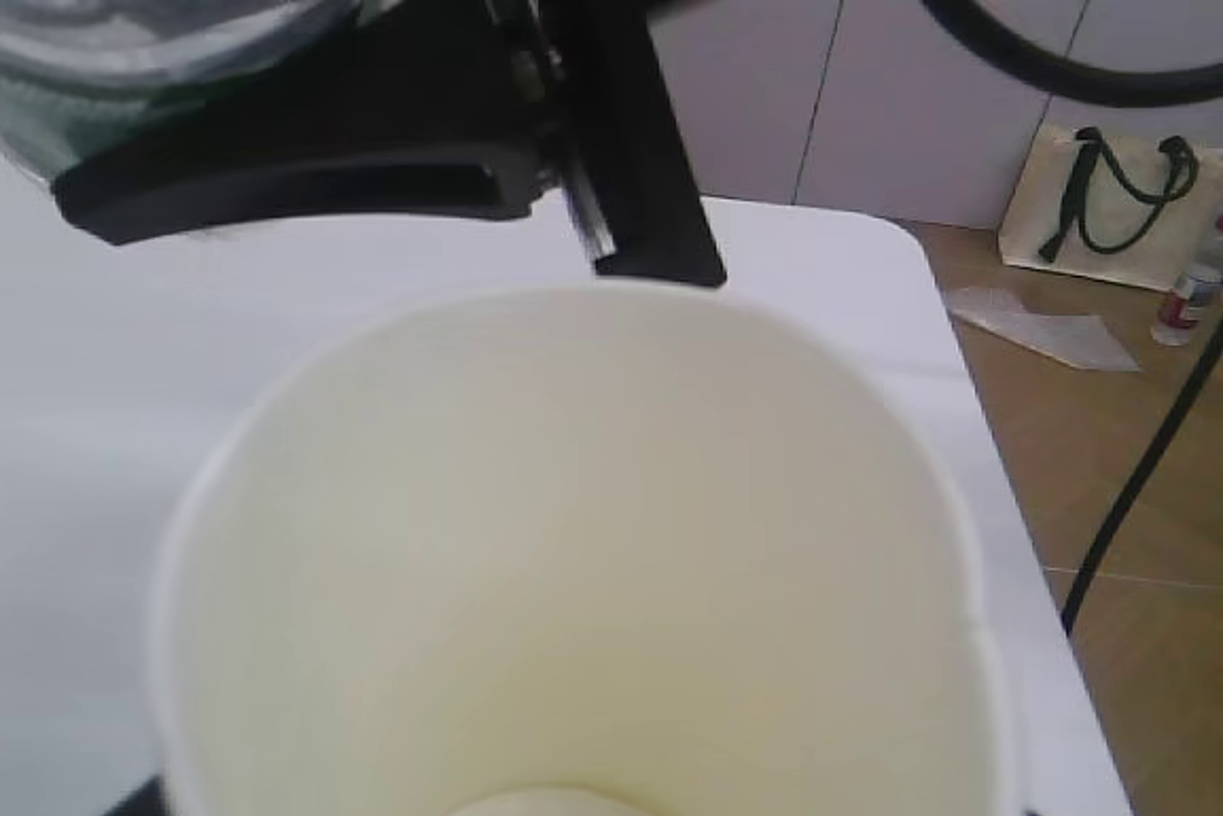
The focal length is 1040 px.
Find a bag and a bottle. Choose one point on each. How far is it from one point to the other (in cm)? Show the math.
Bag: at (1118, 210), depth ≈ 197.9 cm
Bottle: at (1188, 302), depth ≈ 180.6 cm
Gap in the image plane ≈ 20.1 cm
Depth gap = 197.9 − 180.6 = 17.3 cm
Straight-line distance = √(gap in the image plane² + depth gap²) = √(20.1² + 17.3²) = 26.5 cm
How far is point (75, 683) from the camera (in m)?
0.259
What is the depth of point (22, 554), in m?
0.290
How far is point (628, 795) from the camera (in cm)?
15.9
